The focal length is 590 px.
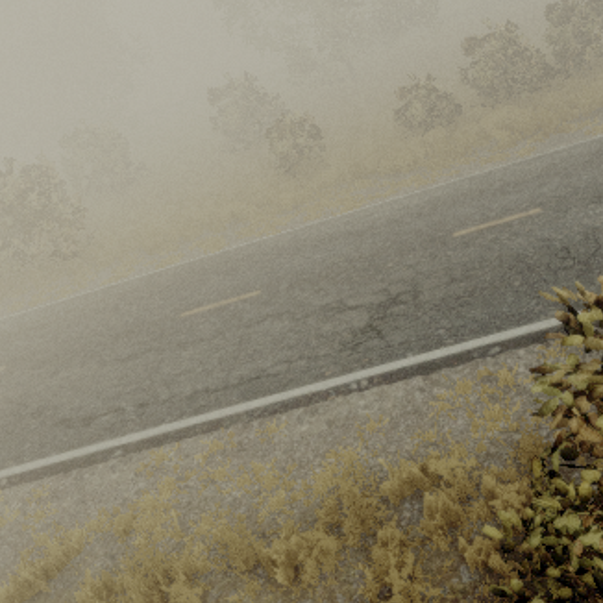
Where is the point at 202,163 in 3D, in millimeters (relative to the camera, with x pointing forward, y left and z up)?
(27479, 4462, 6445)

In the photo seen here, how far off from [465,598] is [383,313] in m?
5.04

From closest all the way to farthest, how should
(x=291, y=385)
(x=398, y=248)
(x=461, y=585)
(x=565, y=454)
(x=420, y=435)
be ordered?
(x=565, y=454)
(x=461, y=585)
(x=420, y=435)
(x=291, y=385)
(x=398, y=248)

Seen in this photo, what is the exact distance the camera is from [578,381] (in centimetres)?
383

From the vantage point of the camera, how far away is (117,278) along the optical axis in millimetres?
17123

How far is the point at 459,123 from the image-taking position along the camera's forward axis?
19721 millimetres

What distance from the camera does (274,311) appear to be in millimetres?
11313

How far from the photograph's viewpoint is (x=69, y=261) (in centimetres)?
2101

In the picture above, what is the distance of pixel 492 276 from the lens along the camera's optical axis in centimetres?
964

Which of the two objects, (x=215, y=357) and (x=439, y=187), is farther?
(x=439, y=187)

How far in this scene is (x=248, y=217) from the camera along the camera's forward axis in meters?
18.2

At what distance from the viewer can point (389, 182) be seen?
1660 cm

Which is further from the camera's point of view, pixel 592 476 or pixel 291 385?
pixel 291 385

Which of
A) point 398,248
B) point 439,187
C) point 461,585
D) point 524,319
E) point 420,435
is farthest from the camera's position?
point 439,187

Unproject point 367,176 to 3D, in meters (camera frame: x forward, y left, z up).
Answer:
(18.04, -2.09, 3.92)

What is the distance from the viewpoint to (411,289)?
1021 cm

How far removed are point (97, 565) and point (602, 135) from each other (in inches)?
537

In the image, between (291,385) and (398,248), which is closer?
(291,385)

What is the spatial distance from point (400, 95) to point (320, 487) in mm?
14922

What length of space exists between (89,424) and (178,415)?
172 centimetres

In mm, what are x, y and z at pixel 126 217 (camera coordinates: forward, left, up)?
(22417, 6360, 3194)
